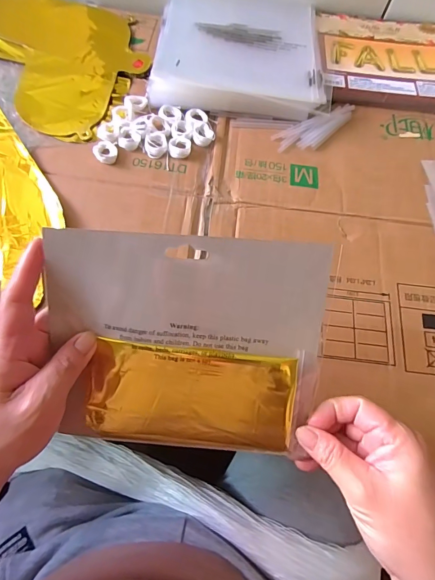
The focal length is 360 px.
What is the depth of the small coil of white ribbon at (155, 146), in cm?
43.4
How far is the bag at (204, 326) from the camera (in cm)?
26.1
